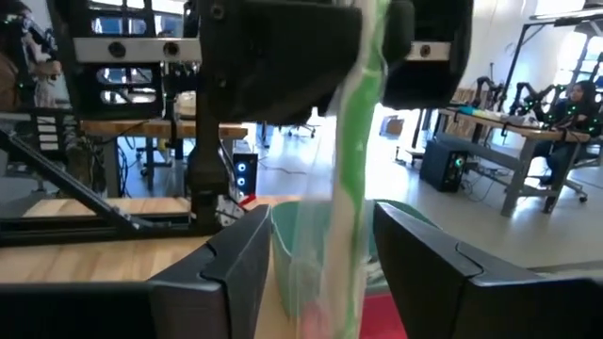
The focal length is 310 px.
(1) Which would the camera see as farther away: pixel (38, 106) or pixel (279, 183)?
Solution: pixel (279, 183)
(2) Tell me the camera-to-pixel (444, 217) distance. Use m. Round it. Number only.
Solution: 2.7
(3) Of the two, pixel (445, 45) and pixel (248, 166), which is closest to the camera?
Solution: pixel (445, 45)
